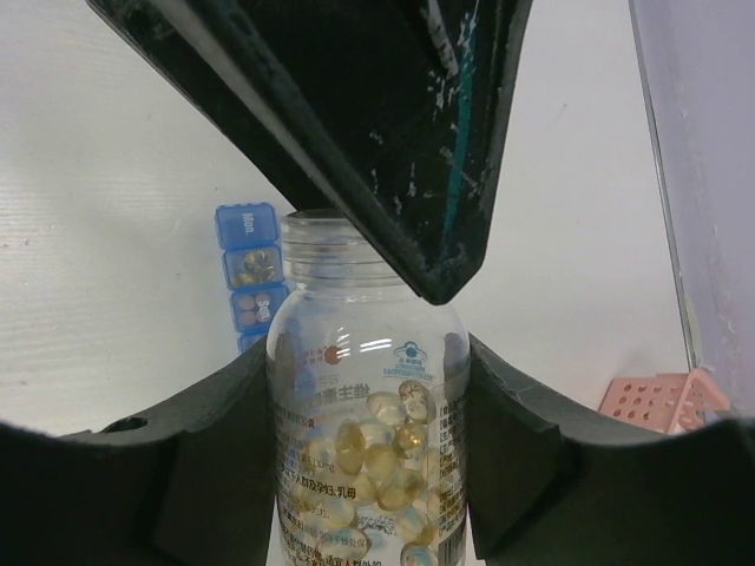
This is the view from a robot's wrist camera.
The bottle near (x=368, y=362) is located 5.7 cm from the end effector's fingertips.
